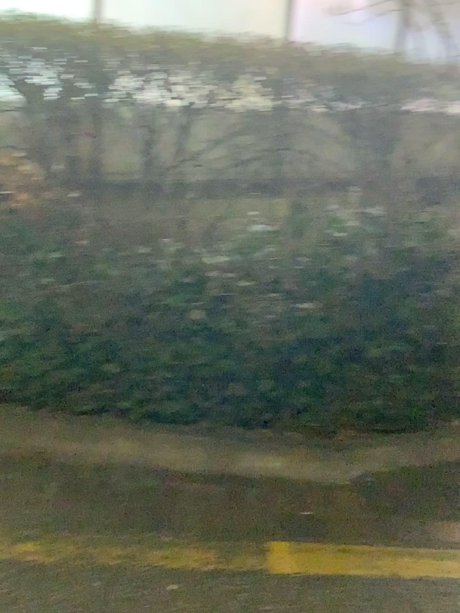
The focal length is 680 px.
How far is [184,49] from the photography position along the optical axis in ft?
6.97

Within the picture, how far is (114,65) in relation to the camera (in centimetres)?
212

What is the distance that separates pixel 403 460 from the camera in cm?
269

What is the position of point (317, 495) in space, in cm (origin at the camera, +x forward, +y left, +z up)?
(251, -31, -67)

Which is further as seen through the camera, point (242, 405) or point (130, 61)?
point (242, 405)

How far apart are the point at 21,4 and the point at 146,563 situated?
248 cm

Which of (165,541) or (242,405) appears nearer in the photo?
(165,541)

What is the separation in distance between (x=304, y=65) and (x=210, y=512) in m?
1.51

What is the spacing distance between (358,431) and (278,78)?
1.37 meters

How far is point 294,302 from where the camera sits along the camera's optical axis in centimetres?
250

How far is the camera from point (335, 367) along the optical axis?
2.58 metres

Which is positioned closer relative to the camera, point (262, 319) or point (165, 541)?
point (165, 541)

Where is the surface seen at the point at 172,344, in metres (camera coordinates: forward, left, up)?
(2.55, 0.22, -0.14)

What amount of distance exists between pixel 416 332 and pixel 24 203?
1494mm

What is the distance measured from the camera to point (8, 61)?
6.89ft

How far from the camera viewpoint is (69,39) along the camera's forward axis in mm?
2098

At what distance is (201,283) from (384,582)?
115 centimetres

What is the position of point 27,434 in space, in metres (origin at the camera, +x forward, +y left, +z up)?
(2.61, 0.77, -0.49)

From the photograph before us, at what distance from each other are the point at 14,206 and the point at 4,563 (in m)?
1.15

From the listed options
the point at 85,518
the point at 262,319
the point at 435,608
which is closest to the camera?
the point at 435,608

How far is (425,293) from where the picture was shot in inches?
98.0

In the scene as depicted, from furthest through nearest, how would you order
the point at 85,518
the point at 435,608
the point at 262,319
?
the point at 262,319
the point at 85,518
the point at 435,608

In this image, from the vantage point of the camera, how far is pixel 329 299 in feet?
8.12
